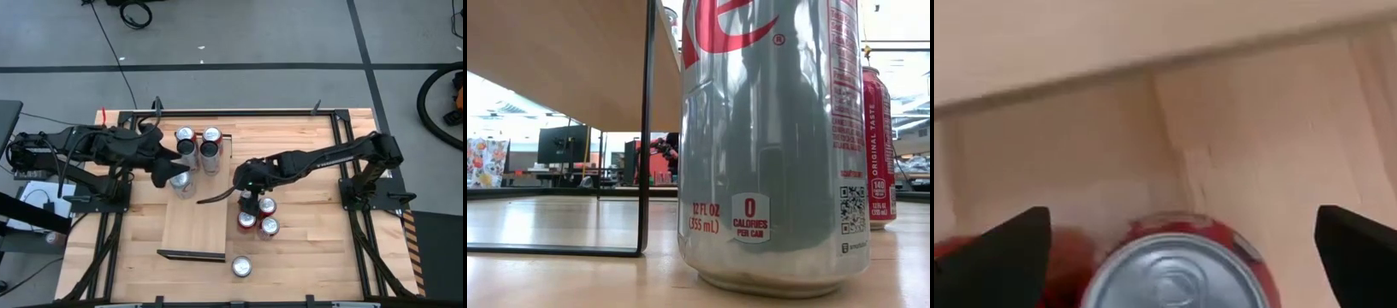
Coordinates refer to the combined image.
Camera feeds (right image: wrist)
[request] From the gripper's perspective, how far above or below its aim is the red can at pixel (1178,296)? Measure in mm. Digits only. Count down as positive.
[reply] 30
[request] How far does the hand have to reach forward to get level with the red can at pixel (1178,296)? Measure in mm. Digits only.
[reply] 7
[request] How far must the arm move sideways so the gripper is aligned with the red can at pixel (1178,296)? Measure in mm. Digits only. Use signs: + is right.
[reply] -1
